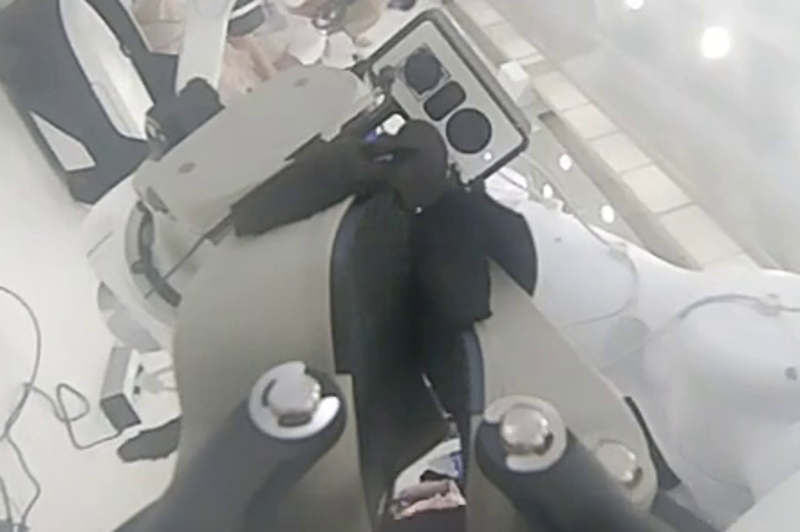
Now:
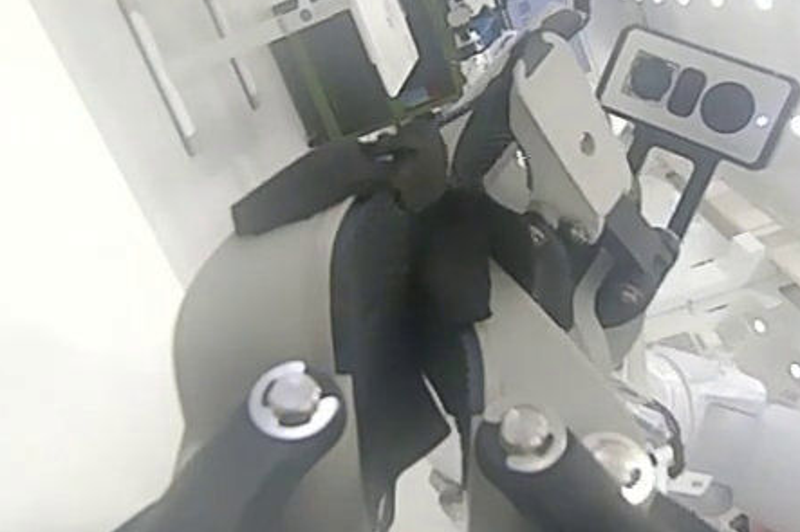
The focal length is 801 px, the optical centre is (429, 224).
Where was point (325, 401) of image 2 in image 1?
on the gripper
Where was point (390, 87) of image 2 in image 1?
out of view
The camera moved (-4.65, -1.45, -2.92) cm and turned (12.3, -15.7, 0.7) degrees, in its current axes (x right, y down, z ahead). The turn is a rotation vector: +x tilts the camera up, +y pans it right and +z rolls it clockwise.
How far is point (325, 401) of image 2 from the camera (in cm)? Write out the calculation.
In image 1: it moves with the camera, so can't triangulate
Depth ≈ 9.5 cm
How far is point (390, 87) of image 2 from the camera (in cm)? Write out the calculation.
In image 1: out of view, so can't triangulate
Depth ≈ 223.9 cm
